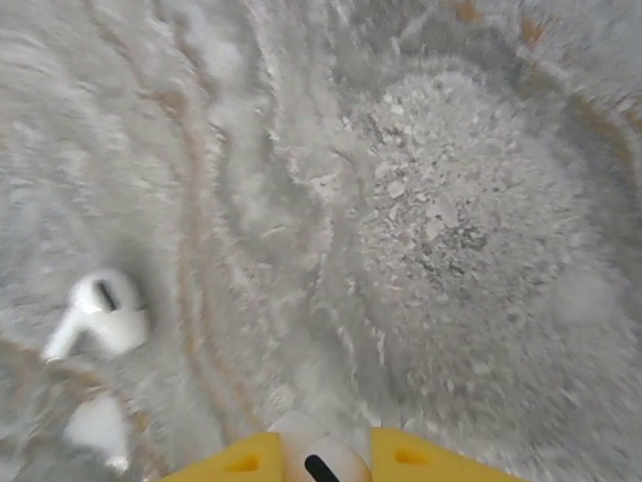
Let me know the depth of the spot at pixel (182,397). 14.3 cm
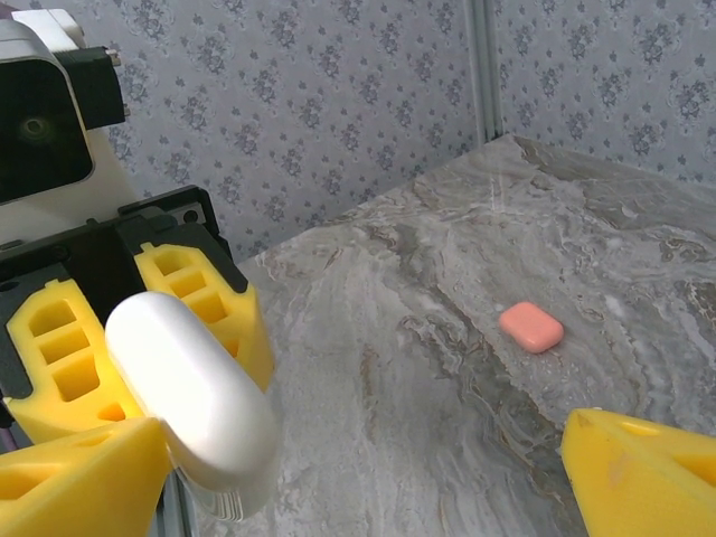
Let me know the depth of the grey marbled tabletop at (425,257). 59.8 cm
